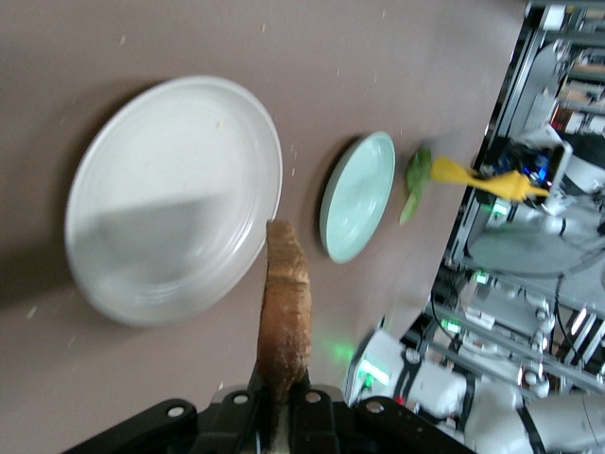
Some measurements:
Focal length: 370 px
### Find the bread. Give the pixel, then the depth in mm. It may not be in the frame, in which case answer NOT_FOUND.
(285, 317), 133 millimeters

